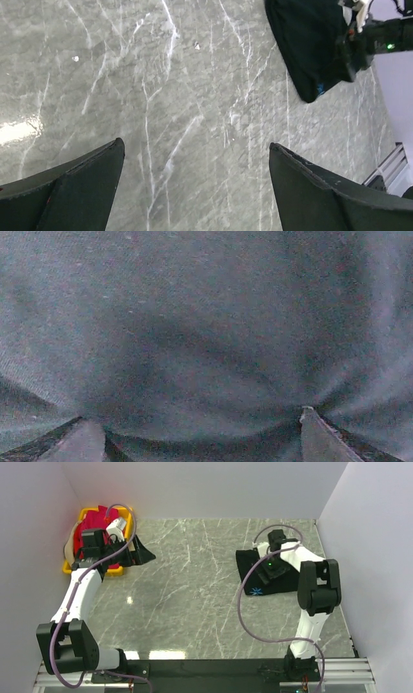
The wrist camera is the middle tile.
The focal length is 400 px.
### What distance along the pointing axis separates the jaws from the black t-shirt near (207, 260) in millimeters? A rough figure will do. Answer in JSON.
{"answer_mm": 14}

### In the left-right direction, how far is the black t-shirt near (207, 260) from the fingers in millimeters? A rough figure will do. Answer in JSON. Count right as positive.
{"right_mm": 3}

